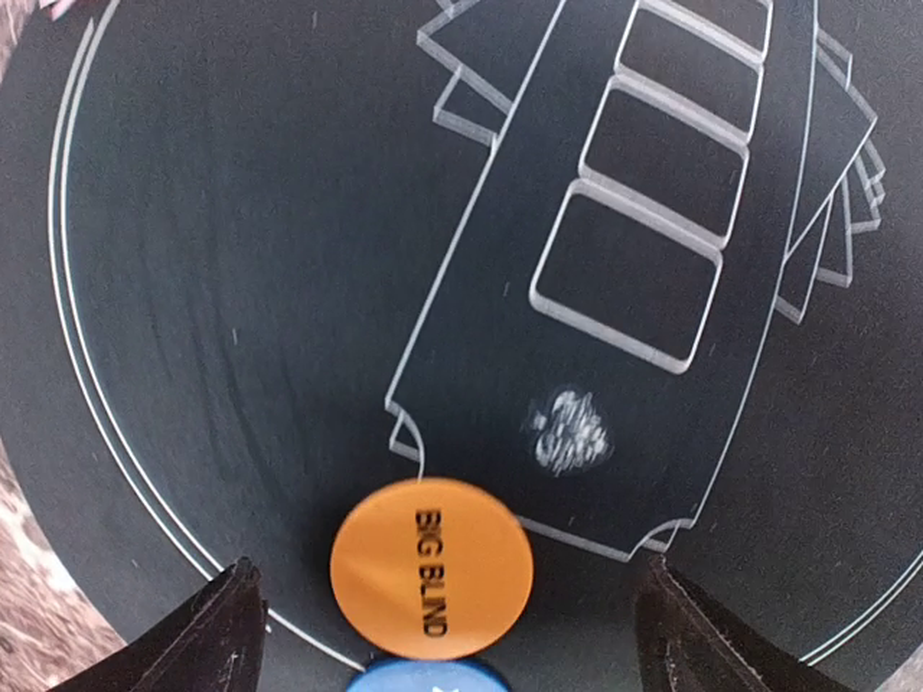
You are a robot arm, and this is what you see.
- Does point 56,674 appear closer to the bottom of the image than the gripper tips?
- Yes.
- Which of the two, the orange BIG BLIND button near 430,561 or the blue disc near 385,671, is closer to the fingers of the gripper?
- The orange BIG BLIND button.
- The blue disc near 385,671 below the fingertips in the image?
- Yes.
